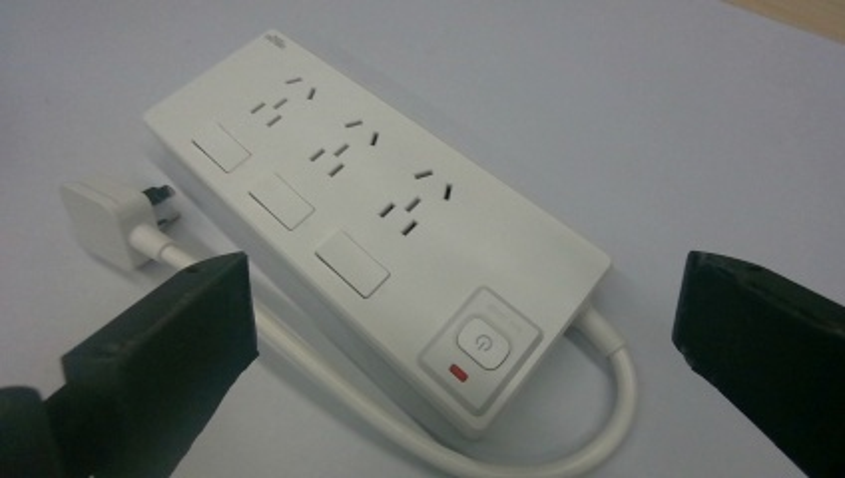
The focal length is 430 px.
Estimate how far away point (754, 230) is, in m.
0.198
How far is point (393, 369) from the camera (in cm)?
16.0
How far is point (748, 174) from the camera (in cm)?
21.2
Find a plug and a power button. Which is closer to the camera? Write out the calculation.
Plug: pixel (116, 222), depth ≈ 17.3 cm
Power button: pixel (483, 343), depth ≈ 15.1 cm
Compare the depths: 15.1 < 17.3
Closer to the camera: power button
